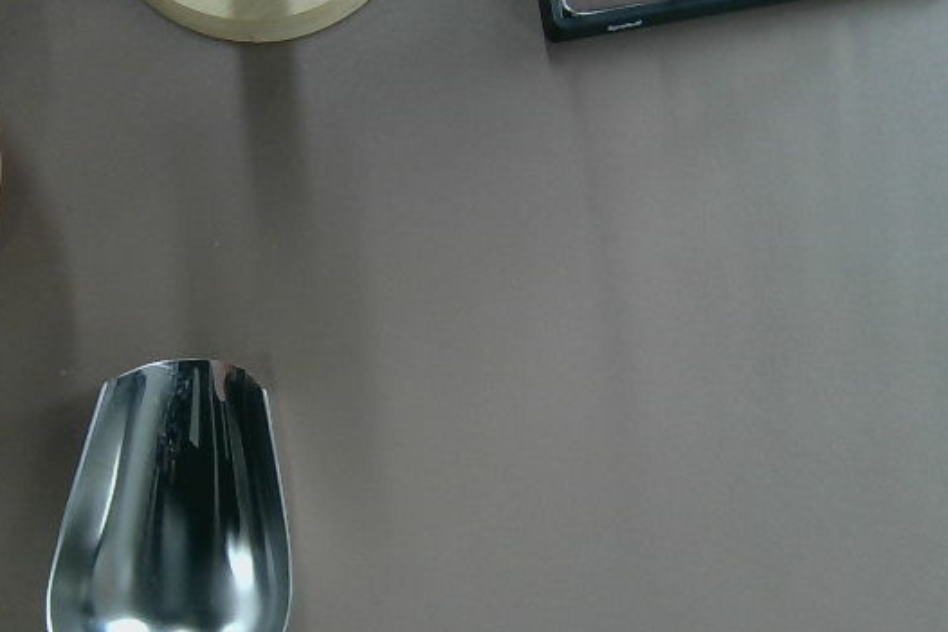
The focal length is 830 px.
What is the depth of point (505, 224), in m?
0.39
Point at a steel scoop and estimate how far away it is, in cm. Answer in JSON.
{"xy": [166, 542], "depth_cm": 34.9}
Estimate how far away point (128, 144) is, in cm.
38.2
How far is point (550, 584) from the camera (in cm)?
38.7
